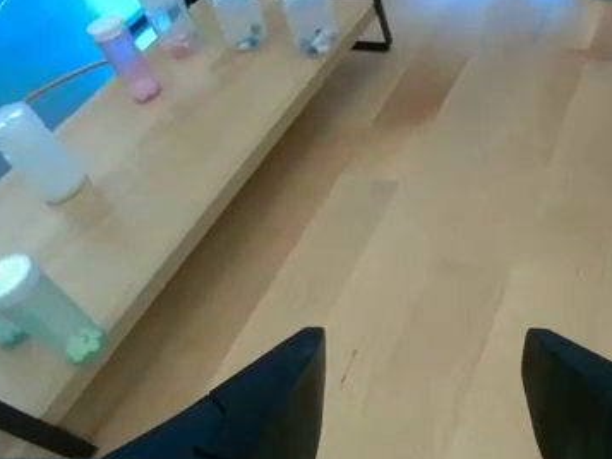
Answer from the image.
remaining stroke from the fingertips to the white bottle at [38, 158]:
26.7 centimetres.
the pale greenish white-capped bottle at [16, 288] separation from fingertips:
21.3 centimetres.
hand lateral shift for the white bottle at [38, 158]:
Left by 23.1 centimetres.
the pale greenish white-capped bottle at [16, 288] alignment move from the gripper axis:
Left by 16.8 centimetres, then down by 3.7 centimetres.
